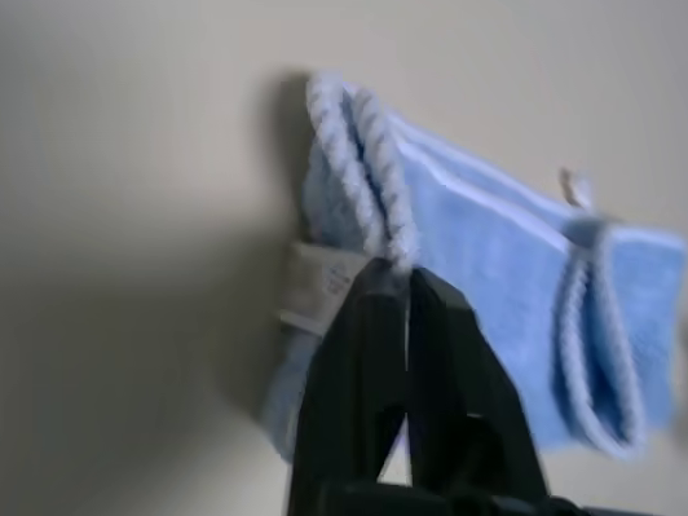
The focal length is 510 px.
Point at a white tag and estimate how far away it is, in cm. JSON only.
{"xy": [321, 273], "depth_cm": 15.1}
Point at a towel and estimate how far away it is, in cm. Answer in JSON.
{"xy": [572, 289], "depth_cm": 27.2}
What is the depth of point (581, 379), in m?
0.261
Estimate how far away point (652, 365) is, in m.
0.324
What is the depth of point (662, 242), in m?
0.324
